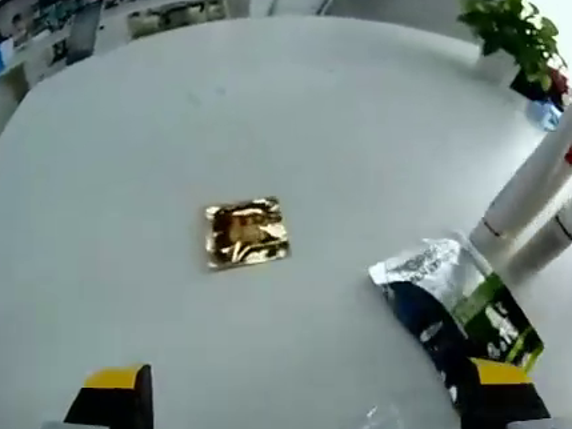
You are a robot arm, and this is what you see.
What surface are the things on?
They are on a smooth, pale white or grey tabletop.
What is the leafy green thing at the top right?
A potted plant
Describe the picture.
A gripper with yellow-and-black fingertips is over a pale table holding a small shiny gold packet, a crumpled silver, dark and green pouch, white cylindrical objects and a leafy plant.
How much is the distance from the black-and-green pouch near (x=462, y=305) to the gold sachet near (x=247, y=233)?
182 mm
